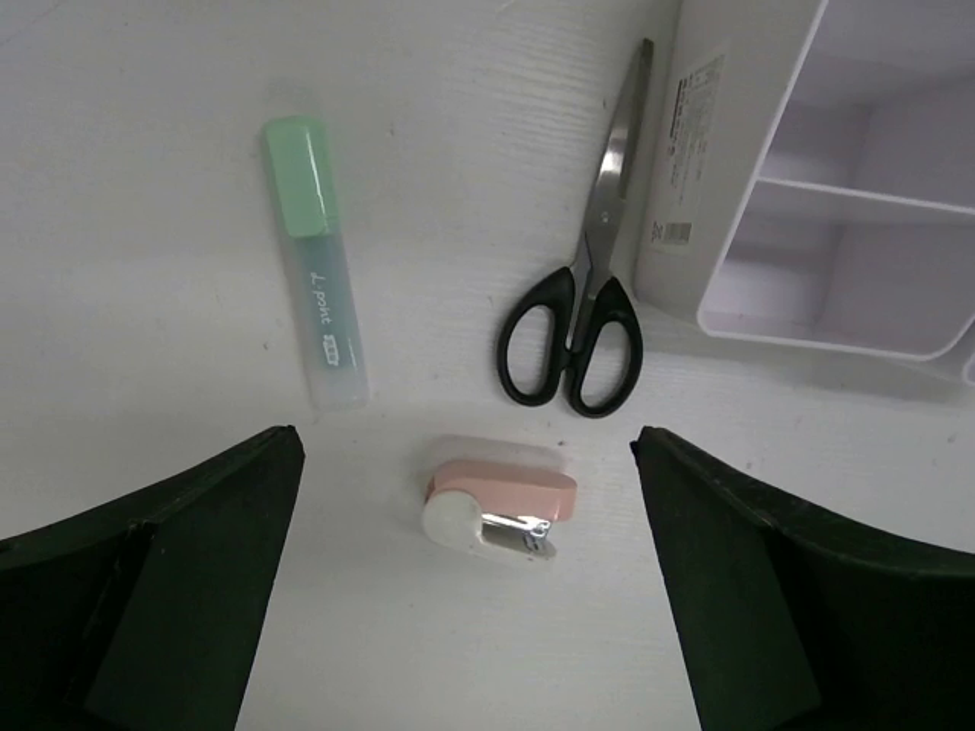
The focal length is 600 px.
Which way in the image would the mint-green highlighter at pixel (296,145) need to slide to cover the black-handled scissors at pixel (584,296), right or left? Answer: Right.
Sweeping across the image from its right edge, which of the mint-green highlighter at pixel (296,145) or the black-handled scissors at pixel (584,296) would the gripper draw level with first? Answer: The black-handled scissors.
